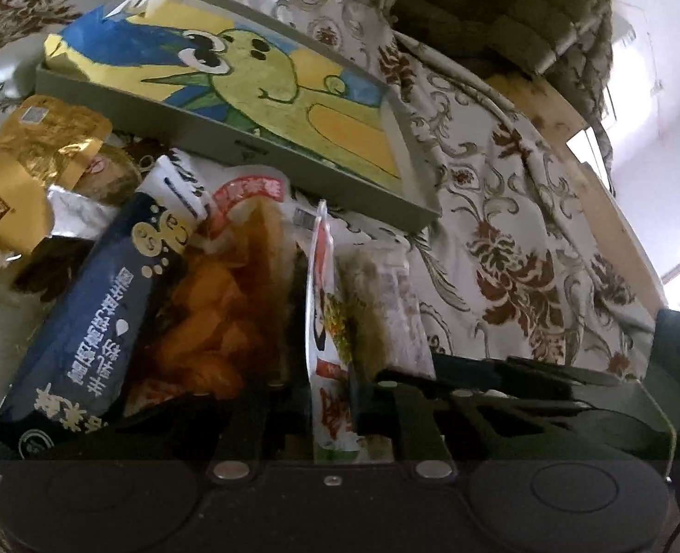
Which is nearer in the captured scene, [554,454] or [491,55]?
[554,454]

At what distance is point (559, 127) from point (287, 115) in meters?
0.53

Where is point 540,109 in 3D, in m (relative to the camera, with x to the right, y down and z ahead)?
(0.387, -0.325, 0.529)

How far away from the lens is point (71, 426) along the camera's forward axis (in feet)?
0.24

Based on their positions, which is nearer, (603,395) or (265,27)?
(603,395)

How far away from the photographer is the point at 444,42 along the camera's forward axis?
59.5 cm

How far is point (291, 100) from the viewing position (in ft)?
1.06

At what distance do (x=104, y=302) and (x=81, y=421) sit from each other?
1.71 inches

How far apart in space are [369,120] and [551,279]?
0.29 meters

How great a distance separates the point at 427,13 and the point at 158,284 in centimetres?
79.9

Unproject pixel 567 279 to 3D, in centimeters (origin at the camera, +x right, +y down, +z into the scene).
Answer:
(28.5, 0.1, 36.6)

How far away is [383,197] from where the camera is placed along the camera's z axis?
0.906 ft

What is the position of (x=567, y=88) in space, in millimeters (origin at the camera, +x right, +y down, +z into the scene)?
(522, -436, 578)

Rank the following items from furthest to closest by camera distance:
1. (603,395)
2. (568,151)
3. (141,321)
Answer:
1. (568,151)
2. (603,395)
3. (141,321)

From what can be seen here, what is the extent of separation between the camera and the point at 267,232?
0.15 metres

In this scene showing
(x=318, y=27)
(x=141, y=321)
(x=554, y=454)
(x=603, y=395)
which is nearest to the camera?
(x=554, y=454)

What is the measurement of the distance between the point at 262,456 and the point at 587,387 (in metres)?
0.18

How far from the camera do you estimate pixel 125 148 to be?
0.18 meters

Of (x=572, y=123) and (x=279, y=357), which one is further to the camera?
(x=572, y=123)

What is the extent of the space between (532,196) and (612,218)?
14.9cm

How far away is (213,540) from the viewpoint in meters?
0.04

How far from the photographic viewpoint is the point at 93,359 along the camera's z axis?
9.0 cm

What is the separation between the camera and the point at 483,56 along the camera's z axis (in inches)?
22.47
